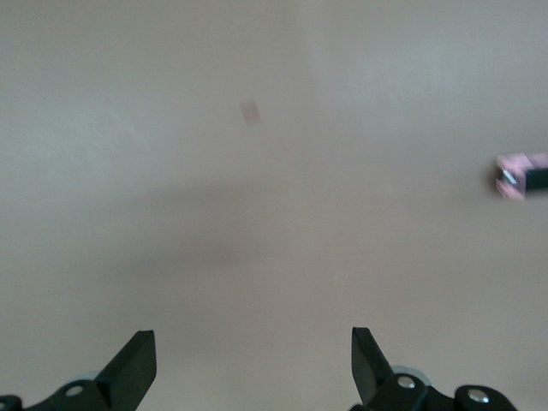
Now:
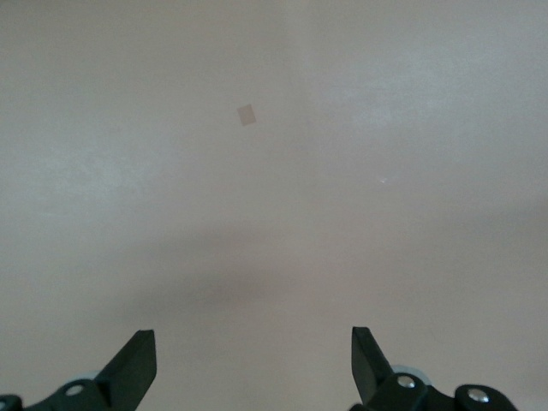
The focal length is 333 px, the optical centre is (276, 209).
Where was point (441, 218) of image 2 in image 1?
[442, 231]
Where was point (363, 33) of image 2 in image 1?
[381, 31]
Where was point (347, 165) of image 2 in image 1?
[351, 171]
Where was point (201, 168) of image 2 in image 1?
[199, 163]
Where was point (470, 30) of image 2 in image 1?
[495, 37]
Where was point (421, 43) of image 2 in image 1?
[442, 47]
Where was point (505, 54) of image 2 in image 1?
[529, 66]
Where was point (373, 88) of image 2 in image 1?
[386, 92]
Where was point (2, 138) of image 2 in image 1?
out of view
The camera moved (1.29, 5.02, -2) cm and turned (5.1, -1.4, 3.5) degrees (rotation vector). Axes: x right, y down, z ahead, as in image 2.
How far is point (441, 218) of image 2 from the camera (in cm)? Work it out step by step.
Match in image 1: (442, 231)
Lens distortion: small
Without the rotation = (442, 231) rotated by (-5.1, 1.4, -3.5) degrees = (456, 251)
Parallax in y = 251 - 218 = 33 px
Pixels from centre = 251 - 209 = 42 px
Depth = (focal length * move down - pixels from centre * move ahead) / parallax = (333 * 5.02 - 42 * (-2)) / 33 = (1671.66 - (-84)) / 33 = 1755.66 / 33 = 53.2 cm
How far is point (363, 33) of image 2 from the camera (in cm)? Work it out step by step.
Match in image 1: (381, 31)
Lens distortion: small
Without the rotation = (381, 31) rotated by (-5.1, 1.4, -3.5) degrees = (375, 60)
Parallax in y = 60 - 33 = 27 px
Pixels from centre = 60 - 209 = -149 px
Depth = (focal length * move down - pixels from centre * move ahead) / parallax = (333 * 5.02 - (-149) * (-2)) / 27 = (1671.66 - 298) / 27 = 1373.66 / 27 = 50.9 cm
